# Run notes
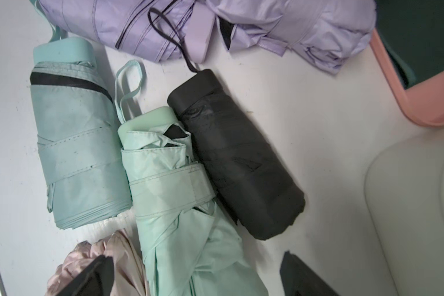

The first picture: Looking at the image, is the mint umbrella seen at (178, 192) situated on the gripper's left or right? Left.
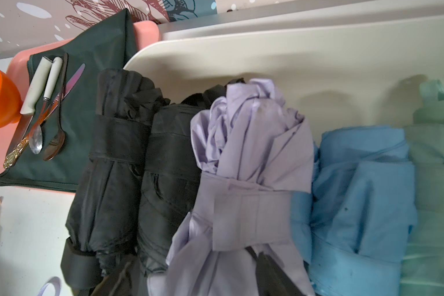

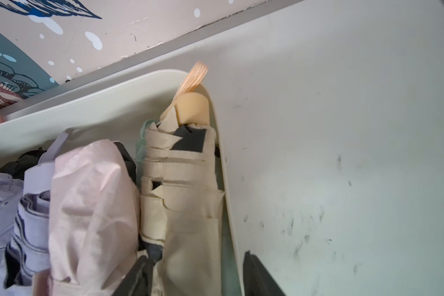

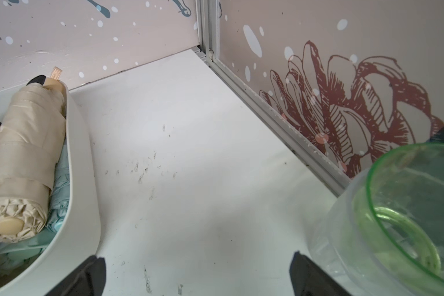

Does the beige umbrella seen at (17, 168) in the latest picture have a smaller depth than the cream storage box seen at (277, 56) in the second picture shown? Yes.
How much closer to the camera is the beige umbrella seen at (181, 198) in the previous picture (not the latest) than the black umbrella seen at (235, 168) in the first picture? 65mm.
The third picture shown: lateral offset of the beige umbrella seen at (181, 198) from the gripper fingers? 8mm left.
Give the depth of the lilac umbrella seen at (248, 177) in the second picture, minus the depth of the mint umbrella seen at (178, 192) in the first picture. -38mm.
